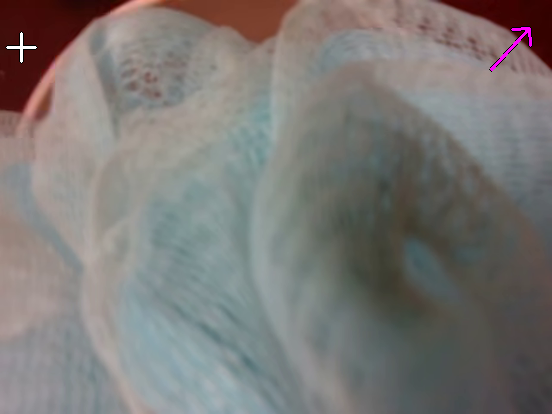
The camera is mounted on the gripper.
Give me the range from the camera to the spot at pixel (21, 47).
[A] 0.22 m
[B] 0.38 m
A

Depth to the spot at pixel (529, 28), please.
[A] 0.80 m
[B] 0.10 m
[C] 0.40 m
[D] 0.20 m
D

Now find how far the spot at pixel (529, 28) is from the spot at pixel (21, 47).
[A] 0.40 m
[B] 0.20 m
B

